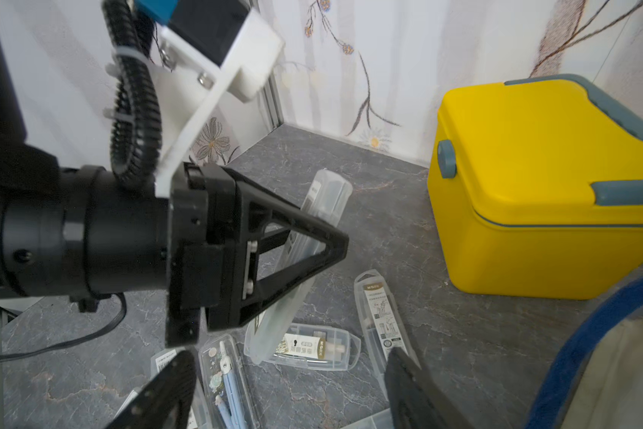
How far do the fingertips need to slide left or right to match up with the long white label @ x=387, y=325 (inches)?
Right 4.7 inches
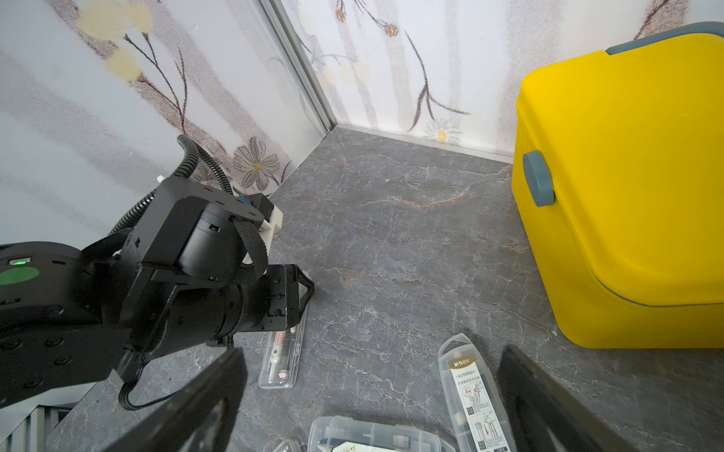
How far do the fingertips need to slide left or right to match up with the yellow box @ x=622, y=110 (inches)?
Right 7.6 inches
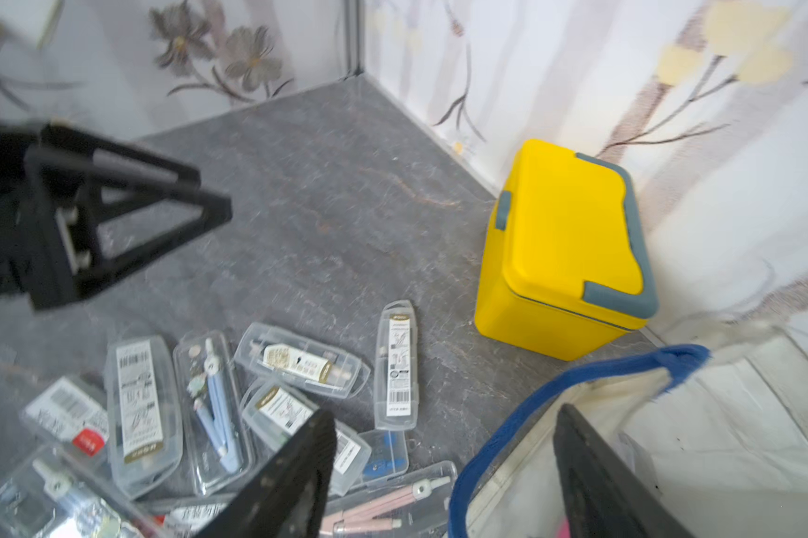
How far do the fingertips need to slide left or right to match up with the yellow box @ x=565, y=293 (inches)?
Right 4.7 inches
